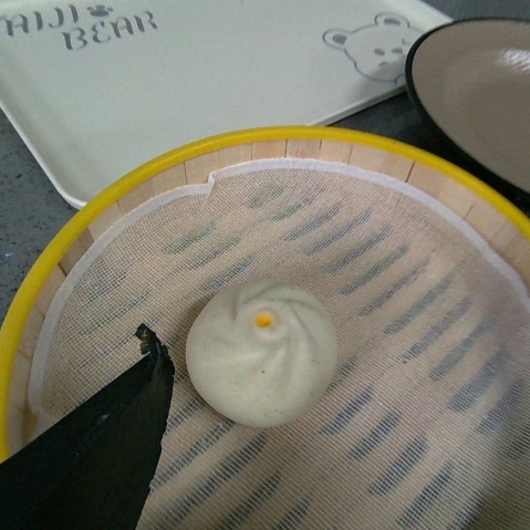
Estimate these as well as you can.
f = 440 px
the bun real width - 54 millimetres
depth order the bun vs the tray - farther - the tray
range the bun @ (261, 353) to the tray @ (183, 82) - 263 millimetres
